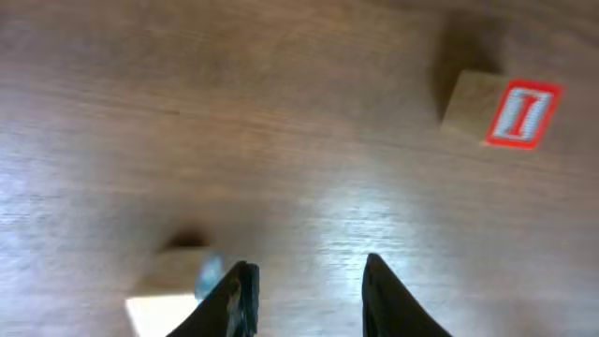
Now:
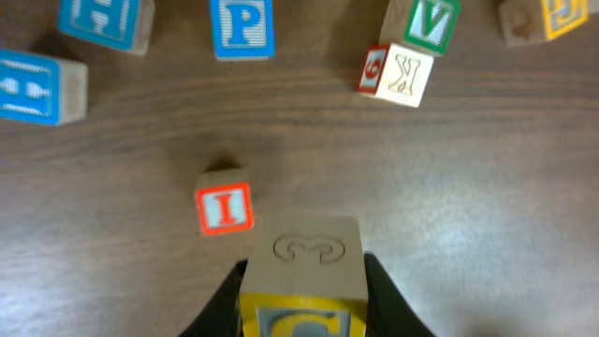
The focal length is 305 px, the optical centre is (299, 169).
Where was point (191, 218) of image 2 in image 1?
[424, 125]
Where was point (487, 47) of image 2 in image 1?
out of view
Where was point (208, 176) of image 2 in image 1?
[479, 74]
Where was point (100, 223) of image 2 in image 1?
[329, 98]
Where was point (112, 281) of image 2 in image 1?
[305, 180]
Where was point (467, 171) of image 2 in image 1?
out of view
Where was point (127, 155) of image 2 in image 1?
[402, 14]
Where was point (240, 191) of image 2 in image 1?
[548, 96]
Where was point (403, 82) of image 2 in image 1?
out of view
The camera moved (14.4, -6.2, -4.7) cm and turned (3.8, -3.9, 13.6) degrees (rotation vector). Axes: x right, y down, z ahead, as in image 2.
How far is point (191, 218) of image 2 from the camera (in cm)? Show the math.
Same point in image 1: (424, 125)
Lens distortion: small
Without the rotation = (424, 125) rotated by (-3.8, 3.9, -13.6) degrees = (435, 113)
Parallax in x = 435 - 191 = 244 px
Pixels from centre = 435 - 299 = 136 px
Depth = (focal length * move right - pixels from centre * move ahead) / parallax = (305 * 14.4 - 136 * (-4.7)) / 244 = (4392 - (-639.2)) / 244 = 5031.2 / 244 = 20.6 cm
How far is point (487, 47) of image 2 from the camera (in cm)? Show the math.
Same point in image 1: out of view, so can't triangulate
Depth by eye ~ 21.7 cm
